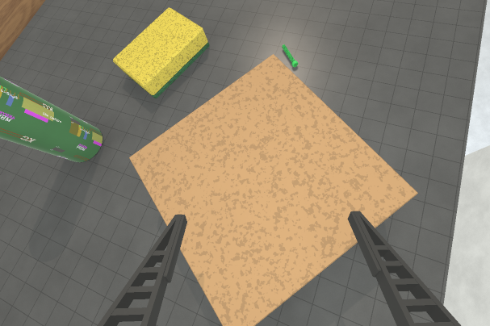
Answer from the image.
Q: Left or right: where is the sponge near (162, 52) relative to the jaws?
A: Left.
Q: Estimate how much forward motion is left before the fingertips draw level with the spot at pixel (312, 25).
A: Something like 27.0 cm.
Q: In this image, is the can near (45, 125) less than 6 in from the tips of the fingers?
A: No.
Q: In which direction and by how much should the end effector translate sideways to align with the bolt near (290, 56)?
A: For the bolt near (290, 56): 4.3 cm to the right.
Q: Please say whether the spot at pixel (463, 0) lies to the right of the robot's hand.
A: Yes.
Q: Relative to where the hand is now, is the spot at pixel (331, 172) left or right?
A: I'd say right.
